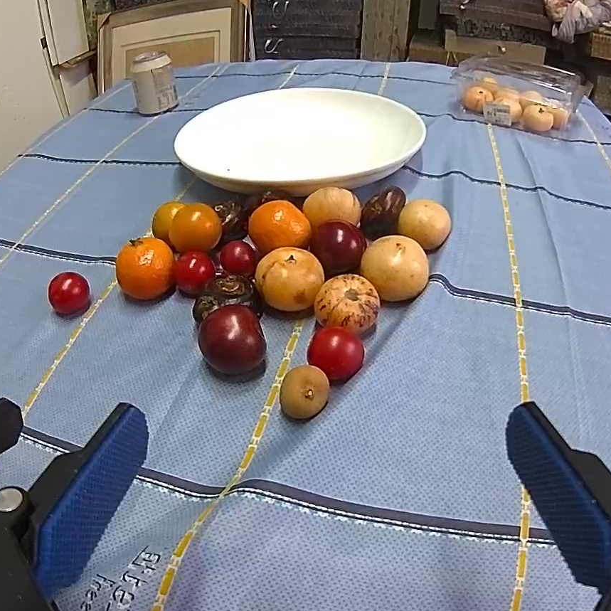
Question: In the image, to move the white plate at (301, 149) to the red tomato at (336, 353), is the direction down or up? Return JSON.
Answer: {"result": "down"}

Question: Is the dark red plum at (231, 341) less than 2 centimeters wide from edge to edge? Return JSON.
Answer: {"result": false}

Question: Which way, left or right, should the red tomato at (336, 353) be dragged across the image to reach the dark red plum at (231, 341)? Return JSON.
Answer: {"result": "left"}

